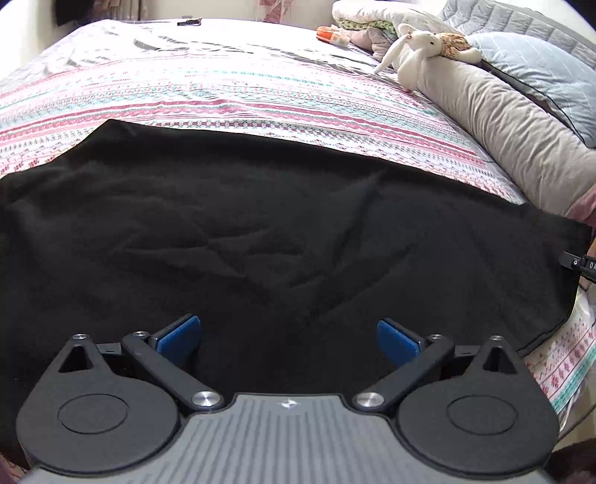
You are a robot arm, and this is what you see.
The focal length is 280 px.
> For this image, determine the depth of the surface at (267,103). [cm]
34.8 centimetres
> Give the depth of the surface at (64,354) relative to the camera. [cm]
6.8 centimetres
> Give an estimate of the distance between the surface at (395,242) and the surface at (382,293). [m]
0.056 metres
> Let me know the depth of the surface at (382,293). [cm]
18.7 centimetres
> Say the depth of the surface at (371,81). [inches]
22.8 inches
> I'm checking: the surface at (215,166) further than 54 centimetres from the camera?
no
